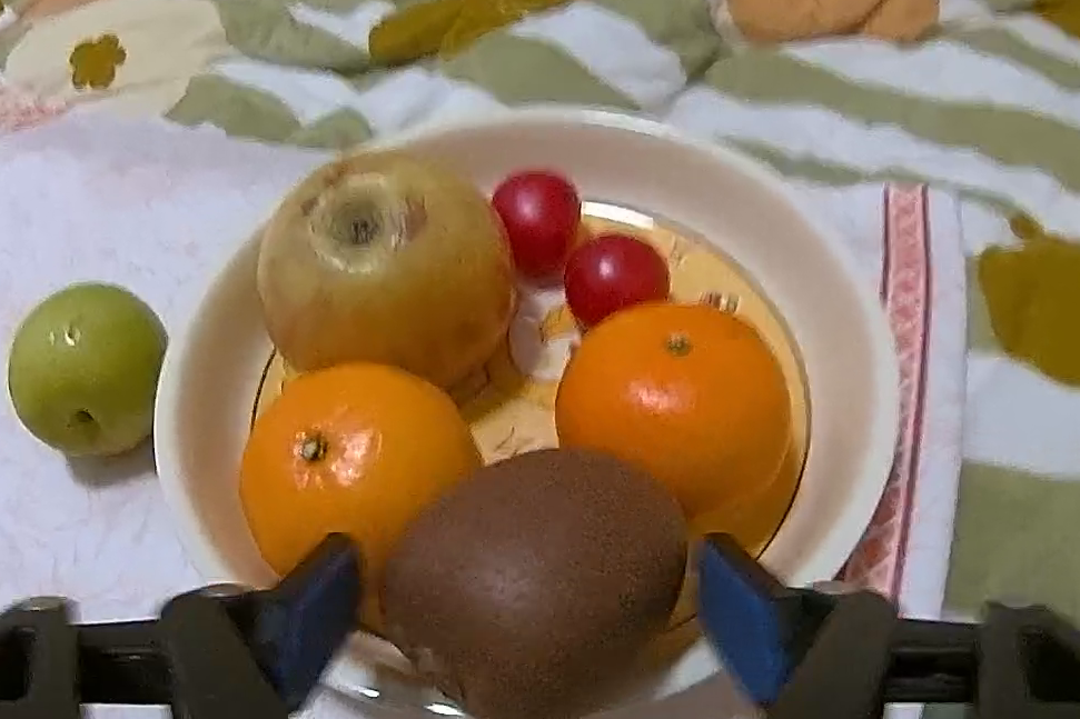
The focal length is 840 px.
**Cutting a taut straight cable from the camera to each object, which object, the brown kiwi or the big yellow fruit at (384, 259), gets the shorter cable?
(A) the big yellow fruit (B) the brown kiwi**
B

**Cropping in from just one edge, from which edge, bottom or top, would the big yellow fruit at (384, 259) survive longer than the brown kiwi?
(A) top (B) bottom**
B

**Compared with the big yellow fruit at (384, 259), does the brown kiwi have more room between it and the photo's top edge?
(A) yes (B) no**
A

